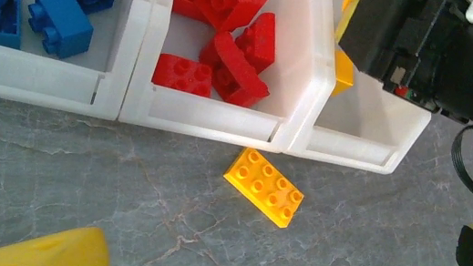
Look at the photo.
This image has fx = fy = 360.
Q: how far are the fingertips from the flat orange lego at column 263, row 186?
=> ~7.4 in
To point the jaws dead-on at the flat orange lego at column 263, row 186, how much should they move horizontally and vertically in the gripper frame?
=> 0.5 in left / 4.0 in down
